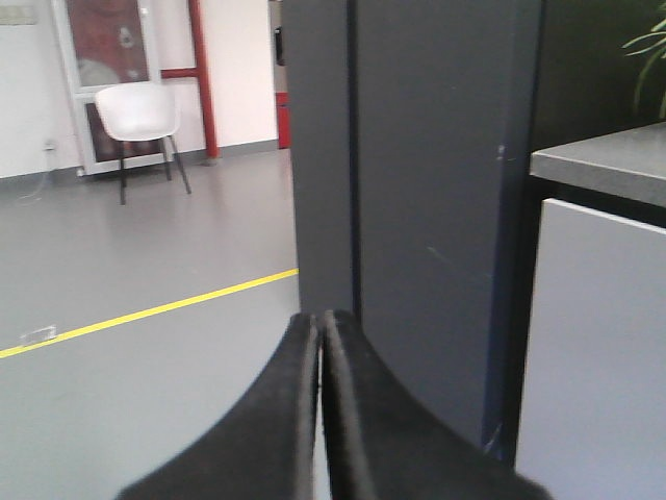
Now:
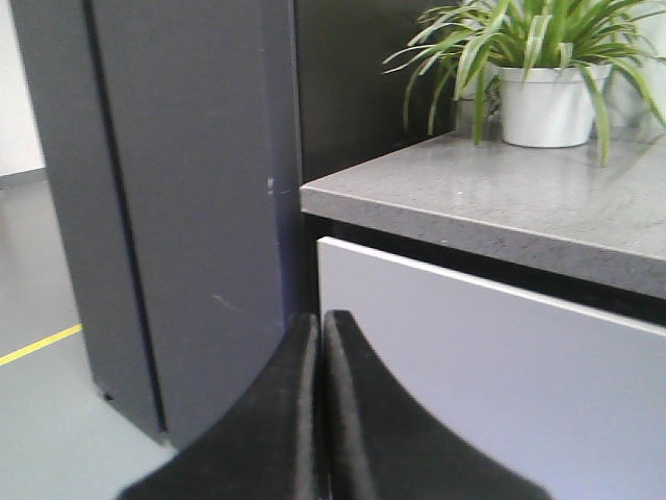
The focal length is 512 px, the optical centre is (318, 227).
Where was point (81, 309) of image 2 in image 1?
[299, 256]
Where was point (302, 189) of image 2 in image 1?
[533, 155]
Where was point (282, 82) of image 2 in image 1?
[525, 62]
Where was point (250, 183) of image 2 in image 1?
[480, 150]
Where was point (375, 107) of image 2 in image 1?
[606, 89]
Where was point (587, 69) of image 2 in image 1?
out of view
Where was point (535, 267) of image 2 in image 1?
out of view
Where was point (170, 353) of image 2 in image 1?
[377, 296]
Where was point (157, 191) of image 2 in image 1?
[389, 155]
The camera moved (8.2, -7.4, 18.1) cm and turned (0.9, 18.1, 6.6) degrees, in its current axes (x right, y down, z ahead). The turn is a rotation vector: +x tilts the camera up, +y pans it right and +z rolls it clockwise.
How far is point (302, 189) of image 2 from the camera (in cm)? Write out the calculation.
In image 1: (533, 155)
Lens distortion: small
With the camera's turn undone = (533, 155) rotated by (-0.9, -18.1, -6.6) degrees = (352, 155)
Disparity in x = 352 − 302 = 50 px
Pixels from centre = 352 − 318 = 34 px
Depth = (focal length × move right − pixels from centre × move ahead) ÷ disparity = (512 × 8.2 − 34 × 18.1) ÷ 50 = (4198.4 − 615.4) ÷ 50 = 3583 ÷ 50 = 71.7 cm
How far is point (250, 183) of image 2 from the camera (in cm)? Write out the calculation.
In image 1: (480, 150)
Lens distortion: small
With the camera's turn undone = (480, 150) rotated by (-0.9, -18.1, -6.6) degrees = (304, 153)
Disparity in x = 304 − 250 = 54 px
Pixels from centre = 304 − 318 = -14 px
Depth = (focal length × move right − pixels from centre × move ahead) ÷ disparity = (512 × 8.2 − (-14) × 18.1) ÷ 54 = (4198.4 − (-253.4)) ÷ 54 = 4451.8 ÷ 54 = 82.4 cm
